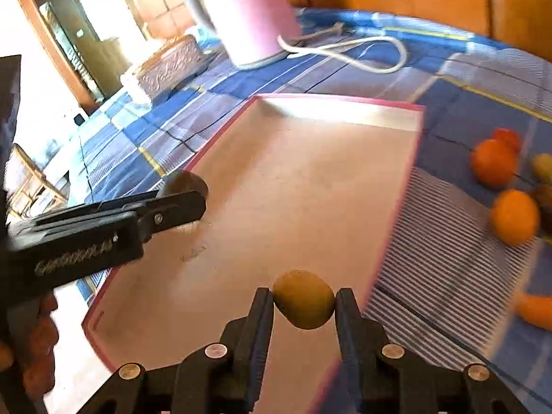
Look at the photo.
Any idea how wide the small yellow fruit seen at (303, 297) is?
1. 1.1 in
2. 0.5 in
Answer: 1
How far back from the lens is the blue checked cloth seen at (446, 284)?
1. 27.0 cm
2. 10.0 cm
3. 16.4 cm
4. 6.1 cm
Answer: 3
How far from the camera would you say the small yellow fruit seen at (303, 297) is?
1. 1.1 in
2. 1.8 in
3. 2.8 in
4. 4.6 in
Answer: 4
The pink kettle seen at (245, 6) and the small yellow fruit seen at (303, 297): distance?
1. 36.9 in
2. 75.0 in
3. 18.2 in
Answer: 3
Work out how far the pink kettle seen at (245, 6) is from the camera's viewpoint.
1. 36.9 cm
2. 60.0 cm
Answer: 1
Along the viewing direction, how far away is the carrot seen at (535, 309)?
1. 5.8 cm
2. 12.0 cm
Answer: 2
